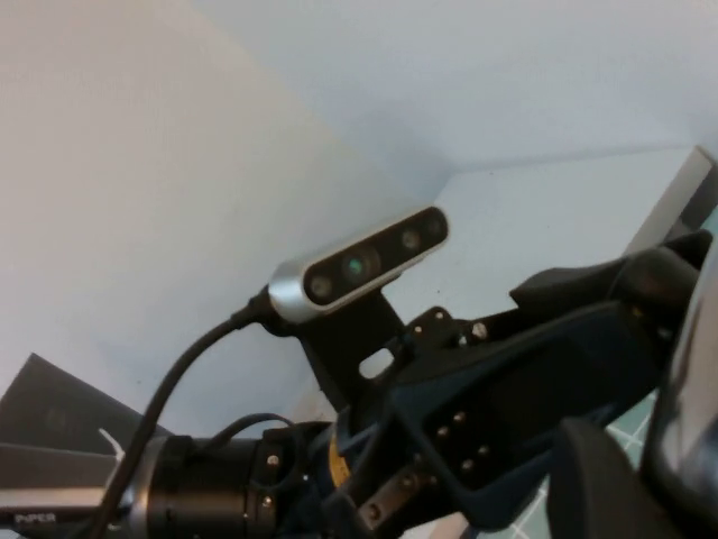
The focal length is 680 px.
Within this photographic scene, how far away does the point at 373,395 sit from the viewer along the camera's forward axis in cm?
24.8

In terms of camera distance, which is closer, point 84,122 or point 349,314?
point 349,314

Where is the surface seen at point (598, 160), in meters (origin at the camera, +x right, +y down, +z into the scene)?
(0.295, -0.152, 0.837)

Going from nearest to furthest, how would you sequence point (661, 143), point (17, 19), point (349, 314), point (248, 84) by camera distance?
point (349, 314) → point (661, 143) → point (17, 19) → point (248, 84)

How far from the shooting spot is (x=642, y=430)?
550 millimetres

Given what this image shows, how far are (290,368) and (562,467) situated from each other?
3.351ft

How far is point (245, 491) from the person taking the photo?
1.059 ft

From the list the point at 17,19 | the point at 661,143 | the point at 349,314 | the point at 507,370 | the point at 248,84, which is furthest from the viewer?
the point at 248,84

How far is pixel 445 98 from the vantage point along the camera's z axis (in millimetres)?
916

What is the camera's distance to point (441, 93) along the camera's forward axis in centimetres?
91.3

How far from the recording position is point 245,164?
104.9 cm

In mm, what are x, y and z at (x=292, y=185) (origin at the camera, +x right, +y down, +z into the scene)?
(-103, -157, 1087)

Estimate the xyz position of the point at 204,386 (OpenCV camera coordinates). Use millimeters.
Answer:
(-236, 160, 1060)

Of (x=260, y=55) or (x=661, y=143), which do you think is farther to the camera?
(x=260, y=55)

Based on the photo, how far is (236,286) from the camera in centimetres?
107.3

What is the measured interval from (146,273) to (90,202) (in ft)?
0.42

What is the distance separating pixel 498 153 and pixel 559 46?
25.0cm

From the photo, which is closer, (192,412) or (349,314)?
(349,314)

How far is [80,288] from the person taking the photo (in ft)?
3.23

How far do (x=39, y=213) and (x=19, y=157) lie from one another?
0.08 m

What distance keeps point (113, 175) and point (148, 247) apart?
113mm

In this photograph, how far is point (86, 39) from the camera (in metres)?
0.93

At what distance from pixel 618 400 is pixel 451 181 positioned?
981 mm
